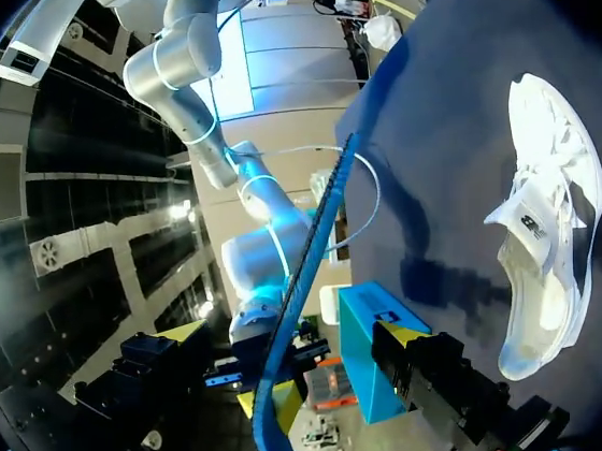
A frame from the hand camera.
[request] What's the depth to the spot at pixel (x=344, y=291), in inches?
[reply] 28 in
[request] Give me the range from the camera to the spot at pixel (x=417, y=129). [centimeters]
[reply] 39 cm
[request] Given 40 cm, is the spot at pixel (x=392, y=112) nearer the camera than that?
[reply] no
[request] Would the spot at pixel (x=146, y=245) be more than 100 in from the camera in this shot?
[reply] yes
